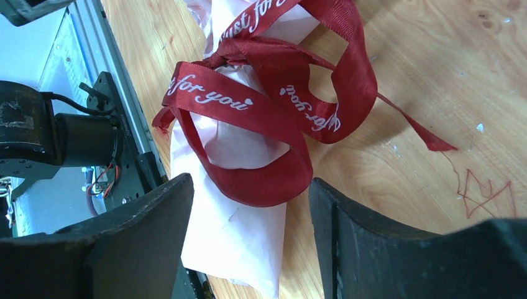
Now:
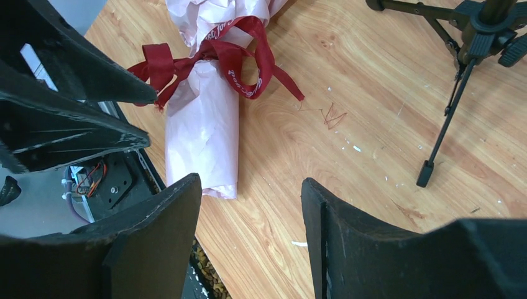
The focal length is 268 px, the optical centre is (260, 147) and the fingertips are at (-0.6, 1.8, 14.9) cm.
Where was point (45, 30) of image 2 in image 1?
out of view
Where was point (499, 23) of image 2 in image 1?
out of view
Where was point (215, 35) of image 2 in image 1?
[249, 25]
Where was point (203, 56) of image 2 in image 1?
[226, 61]
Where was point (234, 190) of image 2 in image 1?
[275, 288]
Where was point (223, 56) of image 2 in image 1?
[263, 65]
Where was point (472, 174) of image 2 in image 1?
out of view
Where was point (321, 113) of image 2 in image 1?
[455, 177]
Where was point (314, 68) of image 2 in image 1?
[448, 74]
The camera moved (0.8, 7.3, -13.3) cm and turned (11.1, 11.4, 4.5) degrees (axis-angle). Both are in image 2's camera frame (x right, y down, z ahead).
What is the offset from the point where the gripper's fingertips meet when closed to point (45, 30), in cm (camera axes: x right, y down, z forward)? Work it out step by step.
Same point in image 1: out of view, so can't triangulate
Depth ≈ 17.9 cm
Right of the camera ≈ -14.6 cm
Down from the camera ≈ -8.0 cm
Offset = (right, down, depth) - fingertips = (-14.6, -8.0, 17.9) - (-0.6, 1.8, 14.9) = (-14.0, -9.8, 3.0) cm
Between the fingers? no
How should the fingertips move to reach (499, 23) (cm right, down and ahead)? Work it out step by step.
Same point in image 1: out of view, so can't triangulate
Depth ≈ 16.3 cm
Right of the camera ≈ 14.7 cm
Down from the camera ≈ -7.7 cm
Offset = (right, down, depth) - fingertips = (14.7, -7.7, 16.3) - (-0.6, 1.8, 14.9) = (15.3, -9.5, 1.4) cm
Between the fingers? no
